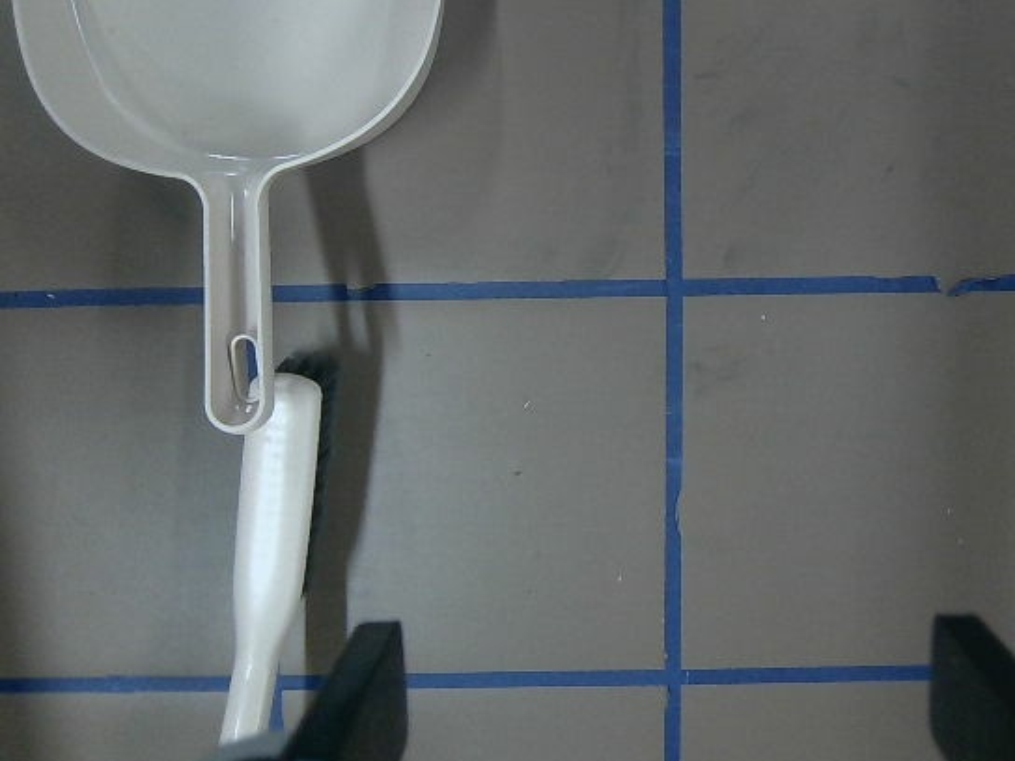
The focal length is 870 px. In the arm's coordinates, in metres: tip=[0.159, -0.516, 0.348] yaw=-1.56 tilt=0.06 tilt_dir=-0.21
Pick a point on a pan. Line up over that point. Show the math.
Pan: at (222, 28)
Going straight down, the gripper lands at: (619, 401)
Error right in the picture ≈ -0.215 m
Error up in the picture ≈ 0.216 m
Picture right, in the arm's axes = (cos(yaw), sin(yaw)) = (cos(-1.56), sin(-1.56)) = (0.011, -1.000)
Picture up, in the arm's axes = (-sin(yaw), cos(yaw)) = (1.000, 0.011)
Move = error right × picture right + error up × picture up = -0.215 × (0.011, -1.000) + 0.216 × (1.000, 0.011) = (0.214, 0.217) m
Goal = tip + move = (0.159, -0.516) + (0.214, 0.217) = (0.373, -0.299) m
Distance to move = √(0.214² + 0.217²) = 0.305 m
Already lined up (within 0.02 m)? 0.305 ≥ 0.02, so no
